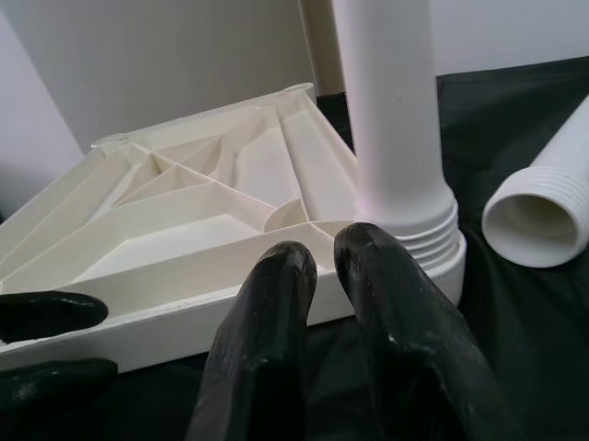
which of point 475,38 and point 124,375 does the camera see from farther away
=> Point 475,38
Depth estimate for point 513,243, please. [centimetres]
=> 20.4 centimeters
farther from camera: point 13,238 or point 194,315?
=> Point 13,238
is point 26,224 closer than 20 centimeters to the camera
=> Nope
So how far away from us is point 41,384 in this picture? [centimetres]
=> 13.9 centimeters
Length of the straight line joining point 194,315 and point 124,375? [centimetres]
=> 5.0 centimeters
